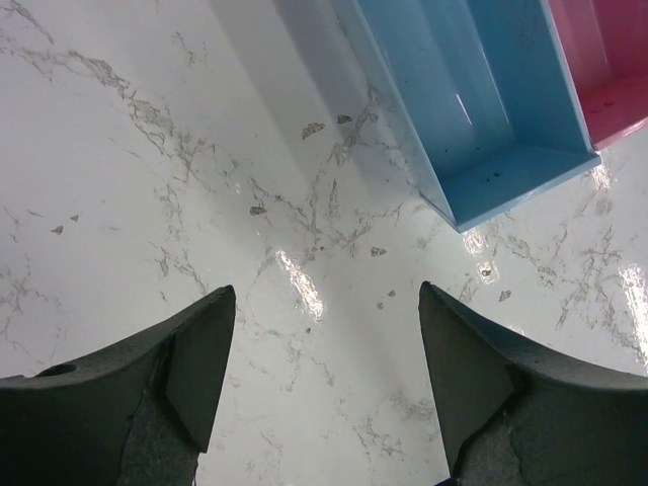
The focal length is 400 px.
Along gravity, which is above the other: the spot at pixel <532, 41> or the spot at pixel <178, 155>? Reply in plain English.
The spot at pixel <532, 41> is higher.
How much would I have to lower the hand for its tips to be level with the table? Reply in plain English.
The tips are 11.9 centimetres up.
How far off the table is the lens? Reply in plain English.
The camera is at 25.7 centimetres.
